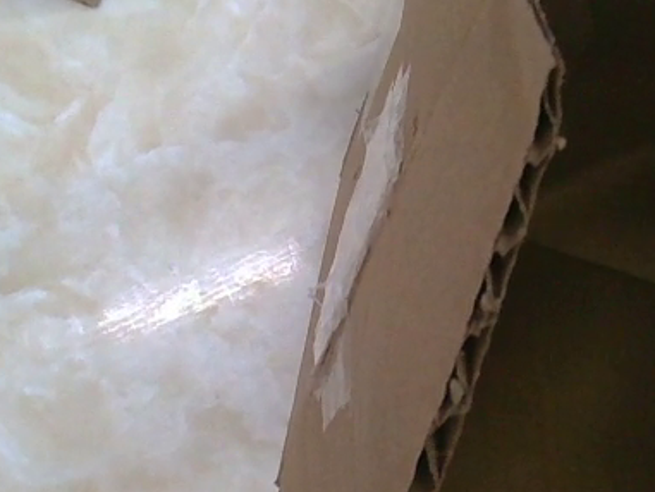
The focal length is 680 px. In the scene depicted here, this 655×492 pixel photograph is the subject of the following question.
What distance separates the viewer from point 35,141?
317 mm

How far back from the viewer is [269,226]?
12.45 inches

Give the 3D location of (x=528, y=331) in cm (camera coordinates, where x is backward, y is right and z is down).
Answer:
(-24.9, 7.6, 3.2)

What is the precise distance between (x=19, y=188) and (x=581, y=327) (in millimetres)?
254

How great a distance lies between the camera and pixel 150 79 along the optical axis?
1.028ft

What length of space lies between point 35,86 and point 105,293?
97 mm

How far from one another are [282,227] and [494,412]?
0.138m

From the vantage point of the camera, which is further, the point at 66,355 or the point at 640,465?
the point at 66,355

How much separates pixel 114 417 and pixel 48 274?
0.074 m

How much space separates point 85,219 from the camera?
1.047ft

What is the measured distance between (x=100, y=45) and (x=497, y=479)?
248mm

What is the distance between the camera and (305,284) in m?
0.317

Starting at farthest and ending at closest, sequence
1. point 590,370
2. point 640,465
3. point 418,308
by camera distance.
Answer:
point 590,370 > point 640,465 > point 418,308

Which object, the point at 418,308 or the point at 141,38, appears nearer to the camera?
the point at 418,308

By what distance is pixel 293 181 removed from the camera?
314mm

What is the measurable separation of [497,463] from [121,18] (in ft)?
0.806

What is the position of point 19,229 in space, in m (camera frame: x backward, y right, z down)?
(-0.321, -0.142, -0.007)

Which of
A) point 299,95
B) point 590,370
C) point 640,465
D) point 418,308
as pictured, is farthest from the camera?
point 299,95

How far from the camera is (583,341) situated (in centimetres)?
25.4

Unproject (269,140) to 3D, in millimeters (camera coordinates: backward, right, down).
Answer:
(-313, -26, -47)

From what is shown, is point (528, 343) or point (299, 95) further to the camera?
point (299, 95)

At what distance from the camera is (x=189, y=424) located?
1.065 ft

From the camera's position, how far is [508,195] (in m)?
0.068
